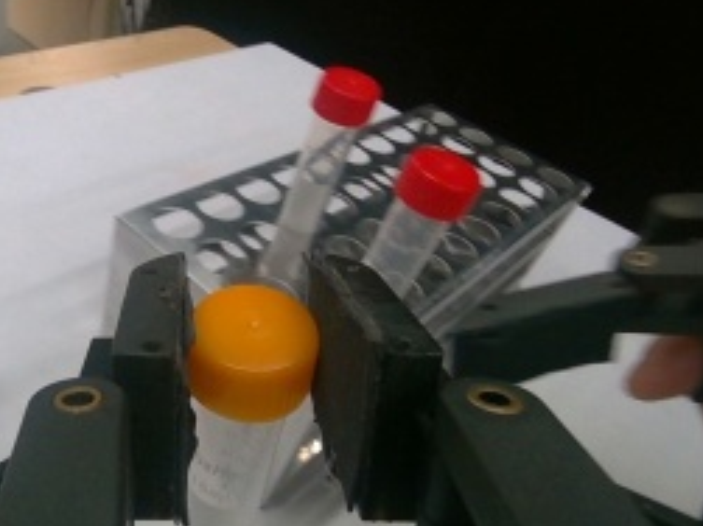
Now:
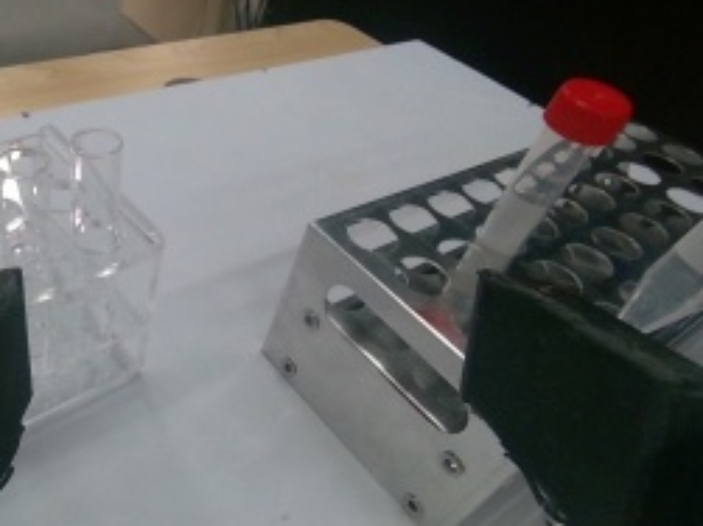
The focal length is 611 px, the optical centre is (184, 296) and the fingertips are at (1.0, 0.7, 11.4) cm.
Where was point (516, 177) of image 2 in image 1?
[306, 161]
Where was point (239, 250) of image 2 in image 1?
[81, 250]
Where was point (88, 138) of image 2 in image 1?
out of view
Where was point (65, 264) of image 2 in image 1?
out of view
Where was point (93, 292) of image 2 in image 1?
out of view
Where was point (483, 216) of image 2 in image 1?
[283, 199]
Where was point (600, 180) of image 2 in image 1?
[400, 161]
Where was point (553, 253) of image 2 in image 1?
[349, 229]
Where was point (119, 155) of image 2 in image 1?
out of view
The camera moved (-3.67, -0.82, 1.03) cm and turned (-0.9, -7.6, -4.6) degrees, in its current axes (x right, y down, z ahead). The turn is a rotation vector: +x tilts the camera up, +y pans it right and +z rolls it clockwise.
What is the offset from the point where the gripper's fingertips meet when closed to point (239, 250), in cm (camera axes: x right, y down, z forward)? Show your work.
Match in image 1: (81, 250)
Lens distortion: small
Corrected for the turn = (81, 250) rotated by (0.9, 7.6, 4.6) degrees = (167, 236)
Parallax in x = 167 − 239 = -72 px
Pixels from centre = 167 − 184 = -17 px
Depth = (focal length × move right − pixels from centre × move ahead) ÷ parallax = (611 × (-3.67) − (-17) × 1.03) ÷ (-72) = (-2242.37 − (-17.51)) ÷ (-72) = -2224.86 ÷ (-72) = 30.9 cm
Right of the camera = (x − centre x) × depth ÷ focal length = (239 − 184) × 30.9 ÷ 611 = 2.8 cm
Down from the camera = (y − centre y) × depth ÷ focal length = (250 − 296) × 30.9 ÷ 611 = -2.3 cm
Offset = (right, down, depth) − fingertips = (2.8, -2.3, 30.9) − (1.0, 0.7, 11.4) = (1.8, -3.0, 19.5) cm
Would the fingertips close on that exact spot? no
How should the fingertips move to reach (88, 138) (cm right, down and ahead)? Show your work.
Match in image 1: out of view, so can't triangulate
Estimated depth ≈ 17.6 cm
Right of the camera = (x − centre x) × depth ÷ focal length = (88 − 184) × 17.6 ÷ 611 = -2.8 cm
Down from the camera = (y − centre y) × depth ÷ focal length = (138 − 296) × 17.6 ÷ 611 = -4.6 cm
Offset = (right, down, depth) − fingertips = (-2.8, -4.6, 17.6) − (1.0, 0.7, 11.4) = (-3.8, -5.3, 6.2) cm
Would the fingertips close on that exact spot? no
